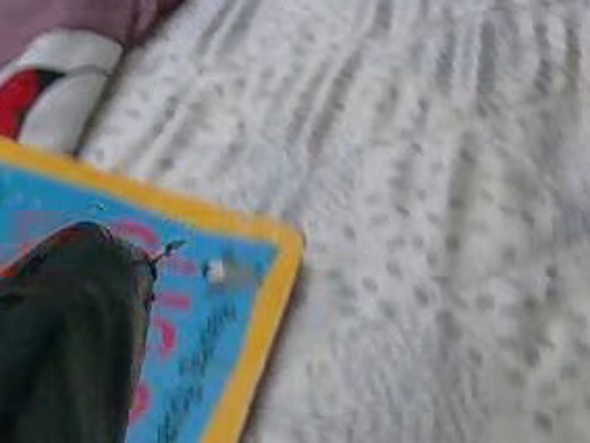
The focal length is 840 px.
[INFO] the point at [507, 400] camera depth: 29.9 centimetres.
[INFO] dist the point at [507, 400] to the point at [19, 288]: 24.8 centimetres.
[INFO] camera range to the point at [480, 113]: 44.9 centimetres.
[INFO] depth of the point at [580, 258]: 36.4 centimetres.
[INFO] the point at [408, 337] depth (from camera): 31.8 centimetres.
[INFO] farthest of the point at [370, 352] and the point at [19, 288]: The point at [370, 352].
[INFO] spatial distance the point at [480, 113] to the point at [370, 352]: 18.9 centimetres.
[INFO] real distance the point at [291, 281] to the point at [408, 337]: 4.9 centimetres.
